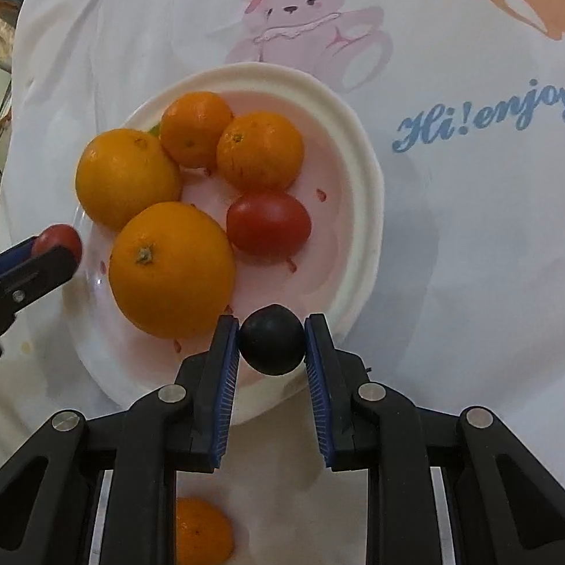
### To bring the white plate at pixel (360, 174) over to the dark round fruit at pixel (272, 338), does the robot need to move it down or up in the image?
down

### Is the dark round fruit at pixel (272, 338) narrow enough relative to a 3.9 cm gripper opening? Yes or no?
yes

### Horizontal direction for moving the white plate at pixel (360, 174) to the small red tomato at pixel (268, 221)? (left/right)
left

### Measured from the camera's view, what's the offset of the loose tangerine at pixel (202, 533) from the small red tomato at pixel (268, 221) in left/right, up/down and forward/back? Report lengths in cm.
3.2 left, 14.9 down, 3.0 back

